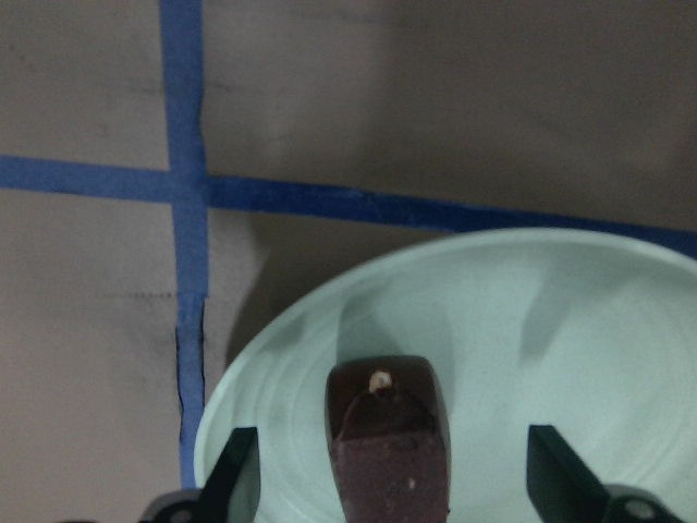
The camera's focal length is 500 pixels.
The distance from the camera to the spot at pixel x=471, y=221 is 151 mm.
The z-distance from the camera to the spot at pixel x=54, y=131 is 133 mm.
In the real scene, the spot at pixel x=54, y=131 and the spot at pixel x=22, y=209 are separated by 28 mm, point to point.
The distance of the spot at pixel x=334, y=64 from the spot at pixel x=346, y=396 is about 88 mm.
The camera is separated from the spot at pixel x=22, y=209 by 145 mm.
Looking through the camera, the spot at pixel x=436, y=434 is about 136 mm away.
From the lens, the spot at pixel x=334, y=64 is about 127 mm away.
